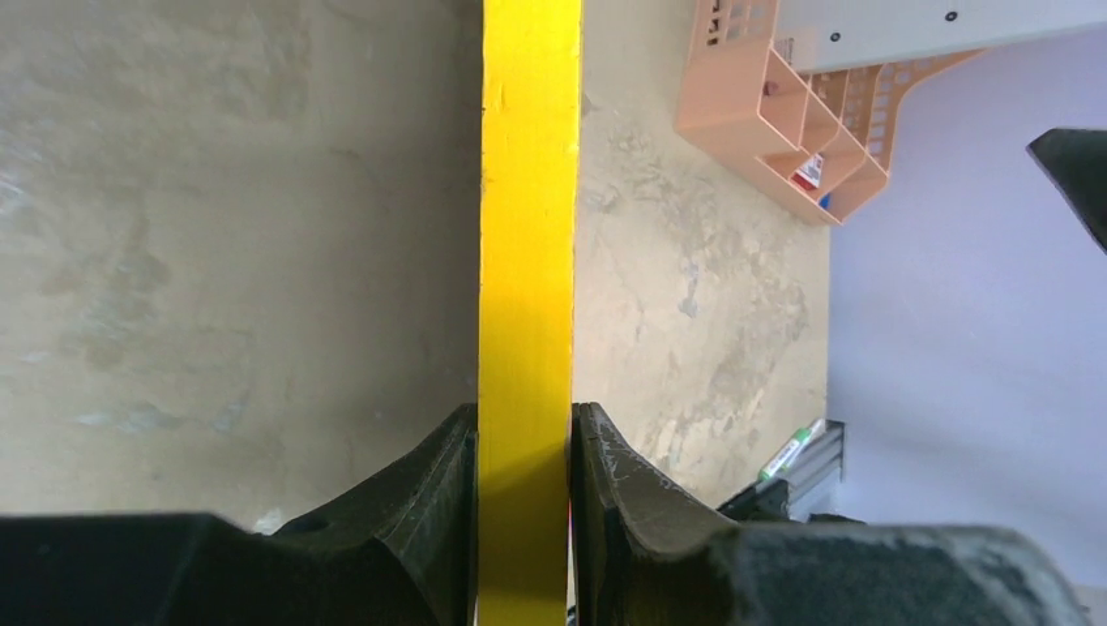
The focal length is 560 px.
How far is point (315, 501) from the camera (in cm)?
33.7
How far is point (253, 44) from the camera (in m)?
0.29
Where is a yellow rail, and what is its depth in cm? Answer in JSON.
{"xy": [529, 197], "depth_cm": 11.2}
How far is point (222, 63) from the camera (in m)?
0.28
